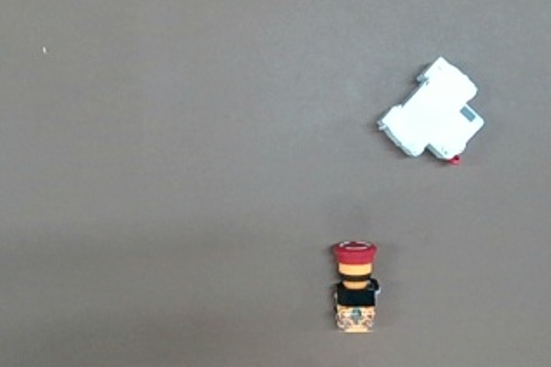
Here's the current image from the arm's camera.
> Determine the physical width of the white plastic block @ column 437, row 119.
About 8.1 cm.
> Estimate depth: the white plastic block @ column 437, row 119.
About 57.1 cm.
